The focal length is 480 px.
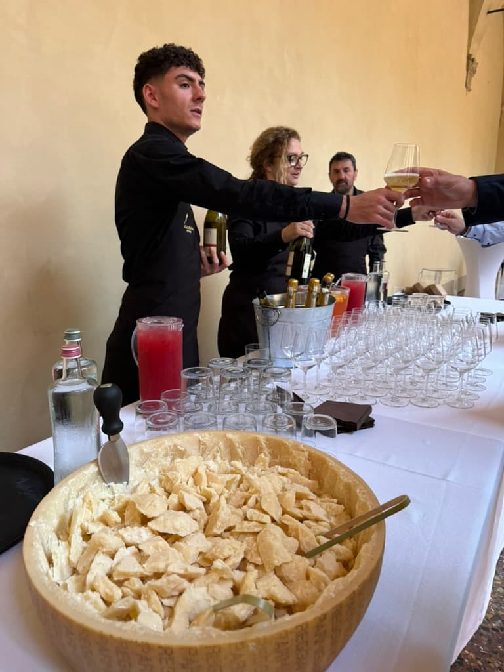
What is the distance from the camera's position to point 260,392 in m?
1.09

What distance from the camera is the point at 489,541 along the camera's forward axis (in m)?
1.05

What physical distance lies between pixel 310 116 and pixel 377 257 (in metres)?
1.22

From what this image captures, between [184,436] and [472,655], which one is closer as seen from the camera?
[184,436]

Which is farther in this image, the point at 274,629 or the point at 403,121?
the point at 403,121

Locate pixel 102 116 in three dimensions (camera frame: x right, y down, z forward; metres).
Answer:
(-0.64, -0.94, 2.05)

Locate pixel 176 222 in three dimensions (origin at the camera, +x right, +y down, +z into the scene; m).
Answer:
(-0.27, -0.40, 1.69)

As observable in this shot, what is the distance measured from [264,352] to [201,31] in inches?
78.3

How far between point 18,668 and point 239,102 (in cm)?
297

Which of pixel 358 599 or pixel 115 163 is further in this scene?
pixel 115 163

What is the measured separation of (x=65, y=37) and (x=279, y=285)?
1.34 metres

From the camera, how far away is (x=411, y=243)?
6043 mm

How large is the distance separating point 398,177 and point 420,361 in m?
0.69

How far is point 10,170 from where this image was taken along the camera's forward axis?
1.75 m

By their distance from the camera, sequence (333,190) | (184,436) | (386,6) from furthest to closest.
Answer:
(386,6) → (333,190) → (184,436)

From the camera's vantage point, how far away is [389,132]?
5059mm

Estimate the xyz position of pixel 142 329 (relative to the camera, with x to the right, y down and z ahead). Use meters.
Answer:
(-0.27, -0.02, 1.17)

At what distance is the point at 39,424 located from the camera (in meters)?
1.97

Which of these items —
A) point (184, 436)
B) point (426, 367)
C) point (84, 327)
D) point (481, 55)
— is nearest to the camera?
point (184, 436)

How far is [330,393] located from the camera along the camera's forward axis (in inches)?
51.2

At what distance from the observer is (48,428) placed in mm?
2004

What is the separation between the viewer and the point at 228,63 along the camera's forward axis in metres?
2.75

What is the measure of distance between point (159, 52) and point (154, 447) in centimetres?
144
